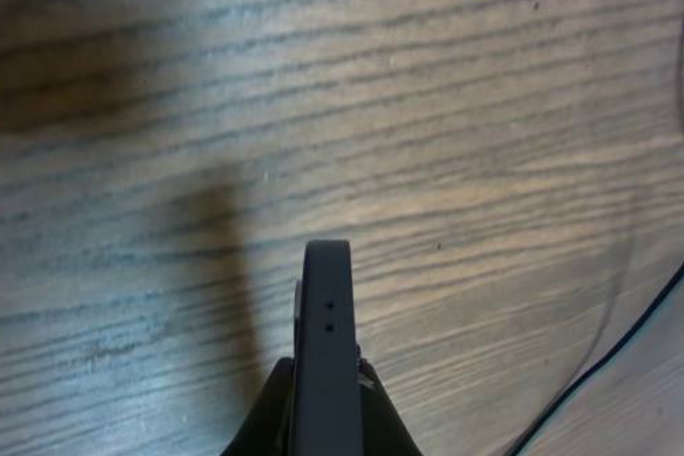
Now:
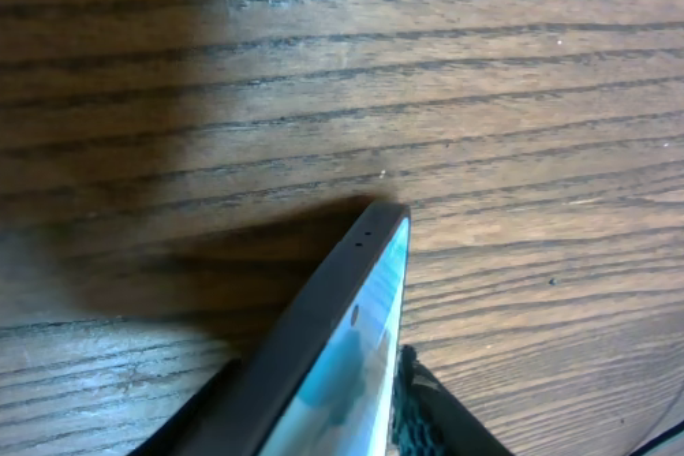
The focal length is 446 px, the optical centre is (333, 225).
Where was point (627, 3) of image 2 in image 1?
[442, 26]
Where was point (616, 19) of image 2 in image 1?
[436, 38]
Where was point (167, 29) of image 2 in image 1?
[79, 96]
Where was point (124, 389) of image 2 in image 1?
[91, 361]
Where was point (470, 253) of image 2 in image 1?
[357, 229]
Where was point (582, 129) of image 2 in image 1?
[431, 122]
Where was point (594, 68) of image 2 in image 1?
[428, 76]
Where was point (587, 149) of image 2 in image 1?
[440, 137]
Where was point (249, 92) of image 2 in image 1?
[147, 131]
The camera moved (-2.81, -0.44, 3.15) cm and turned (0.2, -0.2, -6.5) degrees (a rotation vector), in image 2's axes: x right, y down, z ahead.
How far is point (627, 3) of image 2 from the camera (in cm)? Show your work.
Same point in image 1: (442, 26)
Lens distortion: small
Without the rotation = (442, 26) rotated by (-0.2, 0.2, 6.5) degrees = (465, 41)
Disparity in x = 465 - 627 = -162 px
Pixels from centre = 465 - 333 = 132 px
Depth = (focal length * move right - pixels from centre * move ahead) / disparity = (446 * (-2.81) - 132 * 3.15) / (-162) = (-1253.26 - 415.8) / (-162) = -1669.06 / (-162) = 10.3 cm
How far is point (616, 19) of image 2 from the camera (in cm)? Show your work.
Same point in image 1: (436, 38)
Lens distortion: small
Without the rotation = (436, 38) rotated by (-0.2, 0.2, 6.5) degrees = (458, 53)
Disparity in x = 458 - 616 = -158 px
Pixels from centre = 458 - 333 = 125 px
Depth = (focal length * move right - pixels from centre * move ahead) / disparity = (446 * (-2.81) - 125 * 3.15) / (-158) = (-1253.26 - 393.75) / (-158) = -1647.01 / (-158) = 10.4 cm
